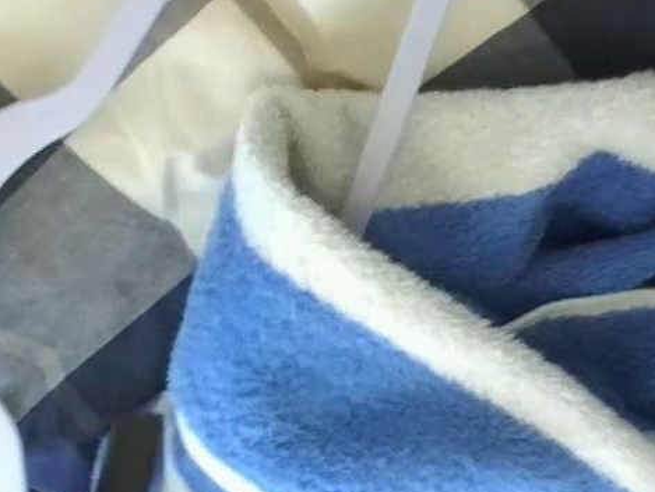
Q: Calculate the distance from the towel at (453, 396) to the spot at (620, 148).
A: 9.8 cm
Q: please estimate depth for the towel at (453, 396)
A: 32.4 cm
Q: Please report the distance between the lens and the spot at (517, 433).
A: 32.5 cm
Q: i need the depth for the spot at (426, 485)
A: 32.1 cm
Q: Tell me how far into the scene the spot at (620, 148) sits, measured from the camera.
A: 34.4 cm
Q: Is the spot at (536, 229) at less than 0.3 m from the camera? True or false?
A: false
